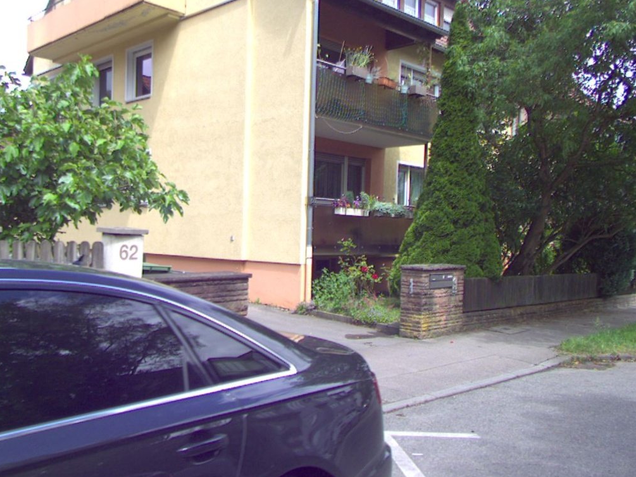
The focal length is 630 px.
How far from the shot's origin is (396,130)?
15637mm

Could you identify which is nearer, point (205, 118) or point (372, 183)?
point (205, 118)

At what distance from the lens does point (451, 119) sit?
13.1 meters

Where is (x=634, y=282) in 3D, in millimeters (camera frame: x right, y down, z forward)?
(8123, 1130, 18285)

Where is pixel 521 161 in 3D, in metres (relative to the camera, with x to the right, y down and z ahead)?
(4.76, -1.79, 16.26)

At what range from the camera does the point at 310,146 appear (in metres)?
13.0

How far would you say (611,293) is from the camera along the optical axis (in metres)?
17.7

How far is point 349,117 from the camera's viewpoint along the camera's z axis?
46.1ft

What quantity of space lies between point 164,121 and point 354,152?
16.4 feet

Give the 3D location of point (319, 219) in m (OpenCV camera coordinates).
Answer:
(0.00, -0.38, 13.24)

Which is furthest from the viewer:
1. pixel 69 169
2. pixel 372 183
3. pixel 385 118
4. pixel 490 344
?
pixel 372 183

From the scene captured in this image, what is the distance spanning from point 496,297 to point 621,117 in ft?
18.8

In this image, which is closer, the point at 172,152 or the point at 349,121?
the point at 349,121

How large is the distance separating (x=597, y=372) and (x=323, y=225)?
602 centimetres

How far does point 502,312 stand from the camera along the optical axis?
506 inches

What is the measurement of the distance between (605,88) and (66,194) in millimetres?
10719

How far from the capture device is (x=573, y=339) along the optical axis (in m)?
10.6

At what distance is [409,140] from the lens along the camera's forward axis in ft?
55.5

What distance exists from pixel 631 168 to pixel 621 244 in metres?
2.85

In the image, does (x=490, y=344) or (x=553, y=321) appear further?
(x=553, y=321)

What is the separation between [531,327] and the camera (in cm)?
1248

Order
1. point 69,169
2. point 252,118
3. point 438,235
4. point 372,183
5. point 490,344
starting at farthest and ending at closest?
point 372,183
point 252,118
point 438,235
point 490,344
point 69,169

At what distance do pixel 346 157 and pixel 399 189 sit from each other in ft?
7.61
